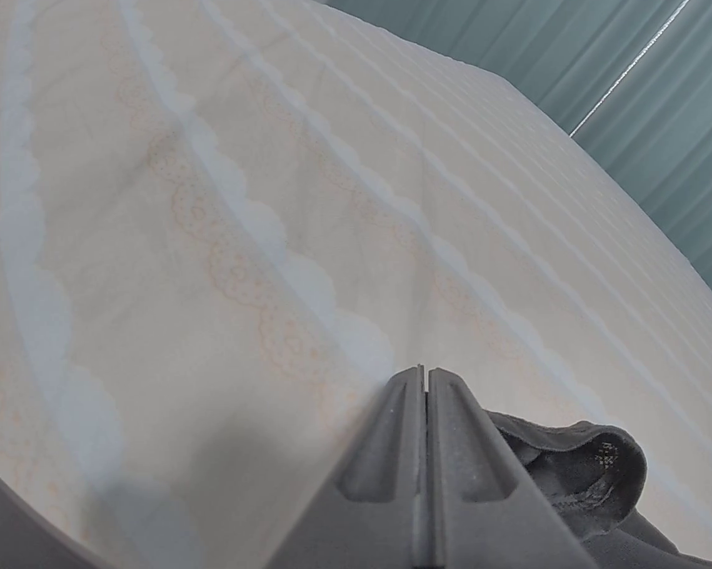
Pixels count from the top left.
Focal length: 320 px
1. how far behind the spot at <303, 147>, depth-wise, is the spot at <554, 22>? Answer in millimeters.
approx. 700 mm
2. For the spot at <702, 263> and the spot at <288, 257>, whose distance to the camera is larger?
the spot at <702, 263>
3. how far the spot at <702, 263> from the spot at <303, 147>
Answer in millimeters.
approx. 1613 mm
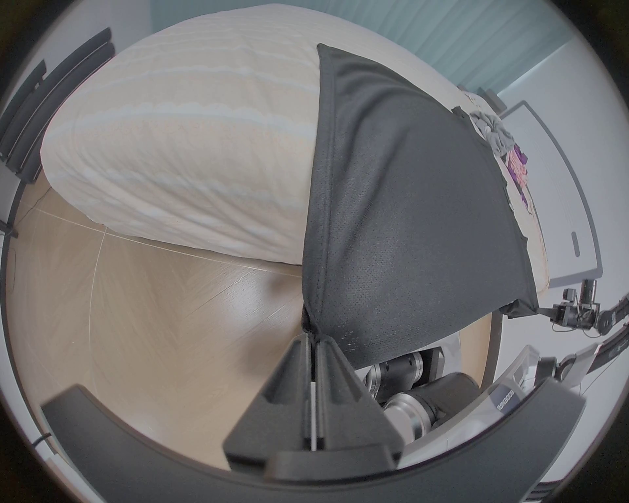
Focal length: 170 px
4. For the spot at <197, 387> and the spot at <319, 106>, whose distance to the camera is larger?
the spot at <197, 387>
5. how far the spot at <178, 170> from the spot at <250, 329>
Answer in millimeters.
approx. 457 mm
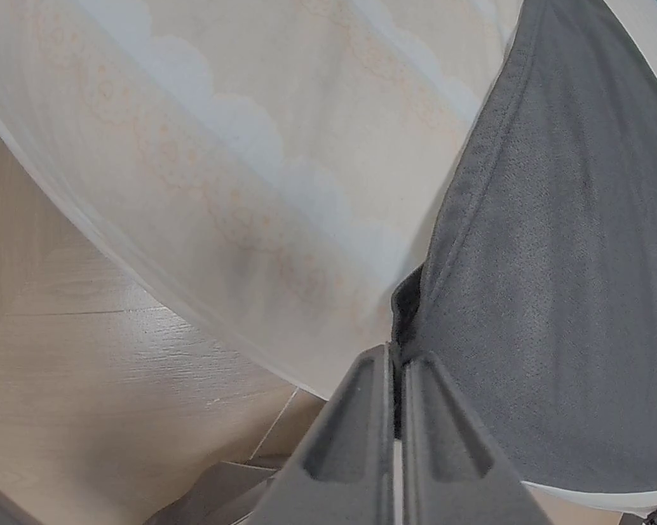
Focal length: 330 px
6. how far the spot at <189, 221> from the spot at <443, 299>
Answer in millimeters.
approx. 86 mm
